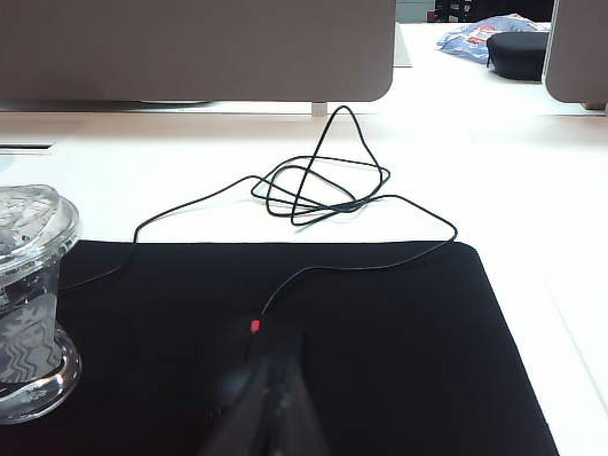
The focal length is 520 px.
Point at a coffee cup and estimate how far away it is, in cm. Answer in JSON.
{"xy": [13, 301], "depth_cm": 24.0}
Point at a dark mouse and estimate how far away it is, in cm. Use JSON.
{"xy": [237, 366], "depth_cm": 27.6}
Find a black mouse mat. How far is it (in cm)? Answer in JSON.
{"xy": [415, 354], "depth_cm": 31.8}
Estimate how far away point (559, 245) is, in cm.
43.0
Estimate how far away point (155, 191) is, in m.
0.529
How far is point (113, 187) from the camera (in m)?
0.541
